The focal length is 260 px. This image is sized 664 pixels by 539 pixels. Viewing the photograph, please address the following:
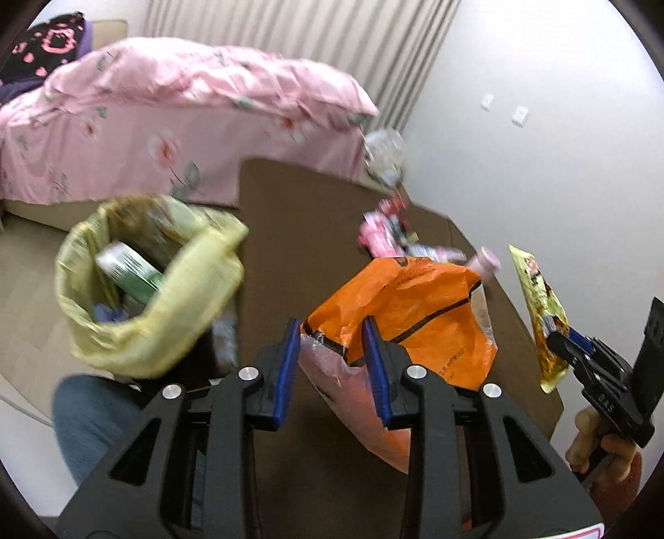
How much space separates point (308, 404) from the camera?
177mm

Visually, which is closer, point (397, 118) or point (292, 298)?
point (292, 298)

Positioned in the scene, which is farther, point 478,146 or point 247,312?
point 478,146

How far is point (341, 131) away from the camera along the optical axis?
517mm

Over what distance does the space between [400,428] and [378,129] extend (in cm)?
245.5

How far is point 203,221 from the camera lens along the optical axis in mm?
295

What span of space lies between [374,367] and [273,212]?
11.26 inches

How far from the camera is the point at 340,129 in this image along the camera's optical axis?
51.2cm

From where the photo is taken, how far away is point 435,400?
6.0cm

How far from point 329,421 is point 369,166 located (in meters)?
1.963

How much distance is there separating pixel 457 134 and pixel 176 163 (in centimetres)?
150.0

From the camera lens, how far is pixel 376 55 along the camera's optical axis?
1611 mm

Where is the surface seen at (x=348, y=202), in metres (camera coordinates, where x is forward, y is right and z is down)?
(0.445, 0.034, -0.112)

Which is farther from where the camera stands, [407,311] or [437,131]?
[437,131]

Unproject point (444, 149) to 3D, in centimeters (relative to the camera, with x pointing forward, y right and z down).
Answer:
(141.6, 74.4, -74.7)

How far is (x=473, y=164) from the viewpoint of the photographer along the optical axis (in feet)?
3.726

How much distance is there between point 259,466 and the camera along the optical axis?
0.131 m

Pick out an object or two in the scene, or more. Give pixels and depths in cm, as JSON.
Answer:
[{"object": "translucent pinkish plastic bag", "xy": [356, 393], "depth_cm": 10.0}, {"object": "brown table", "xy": [299, 216], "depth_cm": 35.0}, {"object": "green-and-white carton", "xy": [128, 270], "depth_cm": 25.9}, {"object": "pale yellow-green bag", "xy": [145, 285], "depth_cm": 27.9}]
